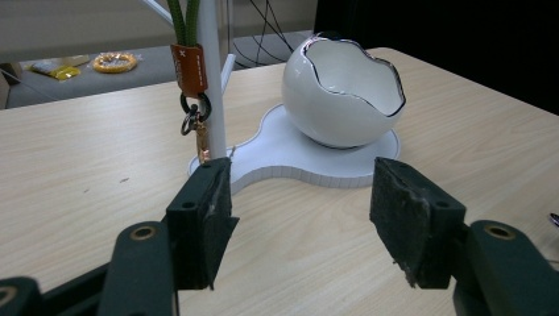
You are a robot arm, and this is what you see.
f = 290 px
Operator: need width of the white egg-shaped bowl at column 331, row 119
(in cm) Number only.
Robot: 12.2
